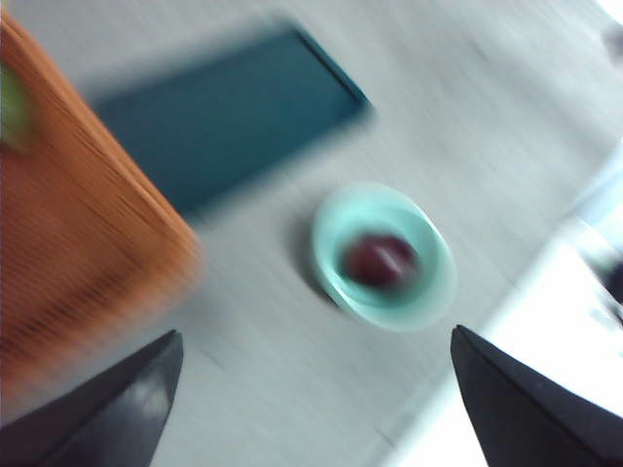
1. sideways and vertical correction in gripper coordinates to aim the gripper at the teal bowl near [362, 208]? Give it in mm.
Right: 40 millimeters and down: 53 millimeters
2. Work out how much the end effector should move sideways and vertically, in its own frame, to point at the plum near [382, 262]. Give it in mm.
Right: 54 millimeters and down: 87 millimeters
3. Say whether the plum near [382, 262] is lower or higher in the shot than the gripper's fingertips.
Higher
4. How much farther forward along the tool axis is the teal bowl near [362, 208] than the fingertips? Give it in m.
About 0.30 meters
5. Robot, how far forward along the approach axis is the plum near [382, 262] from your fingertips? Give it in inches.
About 10 inches
